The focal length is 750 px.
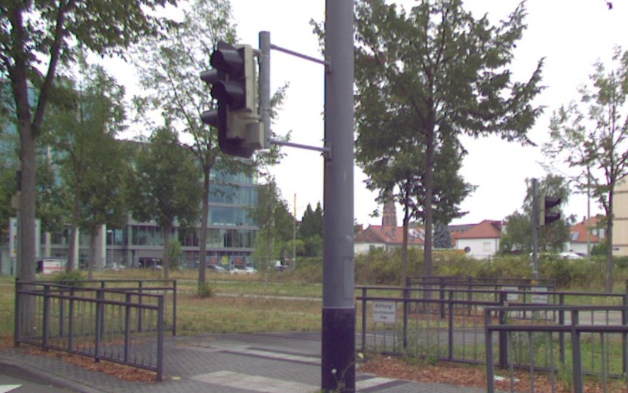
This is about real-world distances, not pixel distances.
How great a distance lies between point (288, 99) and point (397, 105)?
976cm

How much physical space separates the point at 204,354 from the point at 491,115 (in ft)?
42.0

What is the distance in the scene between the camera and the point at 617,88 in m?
27.2

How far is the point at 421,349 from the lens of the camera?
9.72 meters

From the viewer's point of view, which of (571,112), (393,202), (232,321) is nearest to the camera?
(232,321)

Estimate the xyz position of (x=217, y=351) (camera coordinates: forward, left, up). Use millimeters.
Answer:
(10523, 1347, -2120)

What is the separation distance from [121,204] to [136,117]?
28.8 meters

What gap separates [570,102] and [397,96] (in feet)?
46.5

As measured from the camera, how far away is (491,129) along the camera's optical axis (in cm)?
1999

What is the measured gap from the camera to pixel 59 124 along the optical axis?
3220cm

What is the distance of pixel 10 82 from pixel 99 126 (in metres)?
21.6

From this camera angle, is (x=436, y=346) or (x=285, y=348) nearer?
(x=436, y=346)

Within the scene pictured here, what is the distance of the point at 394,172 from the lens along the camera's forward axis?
33.5 meters

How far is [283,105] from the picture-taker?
27862 millimetres

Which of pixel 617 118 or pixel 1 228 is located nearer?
pixel 617 118

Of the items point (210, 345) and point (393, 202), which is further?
point (393, 202)

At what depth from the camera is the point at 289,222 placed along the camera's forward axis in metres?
43.6

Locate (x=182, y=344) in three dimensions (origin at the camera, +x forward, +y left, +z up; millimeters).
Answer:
(11320, 1974, -2167)

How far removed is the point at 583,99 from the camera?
28.4m

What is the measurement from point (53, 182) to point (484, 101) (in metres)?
53.4

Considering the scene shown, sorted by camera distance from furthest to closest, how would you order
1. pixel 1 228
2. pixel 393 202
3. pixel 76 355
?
pixel 1 228 > pixel 393 202 > pixel 76 355

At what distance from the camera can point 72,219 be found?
189ft

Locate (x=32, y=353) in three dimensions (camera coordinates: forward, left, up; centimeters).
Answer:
(1016, 378, -206)
